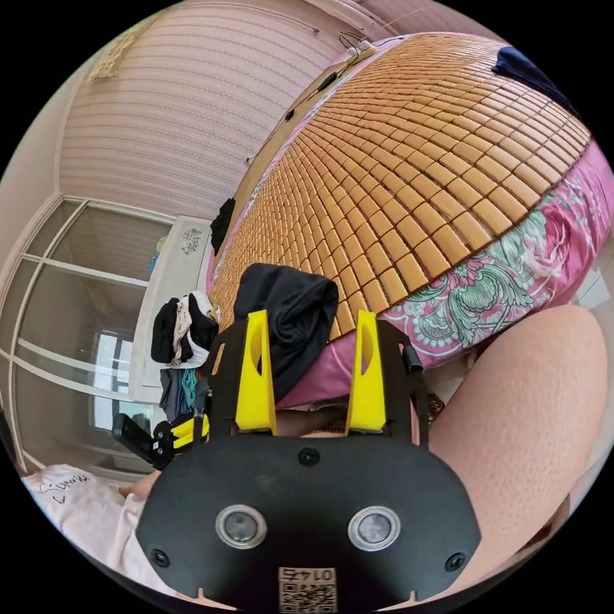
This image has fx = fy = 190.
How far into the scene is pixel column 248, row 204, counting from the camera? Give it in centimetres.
Its depth is about 86.1 cm.
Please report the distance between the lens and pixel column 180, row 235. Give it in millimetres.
Somewhere near 1469 mm.
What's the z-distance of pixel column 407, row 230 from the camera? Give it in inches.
6.5 in, roughly.
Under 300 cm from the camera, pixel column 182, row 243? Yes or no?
yes
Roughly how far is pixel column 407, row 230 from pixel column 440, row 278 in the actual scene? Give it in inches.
Just about 2.5 in.
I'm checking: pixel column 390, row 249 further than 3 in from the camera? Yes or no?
yes
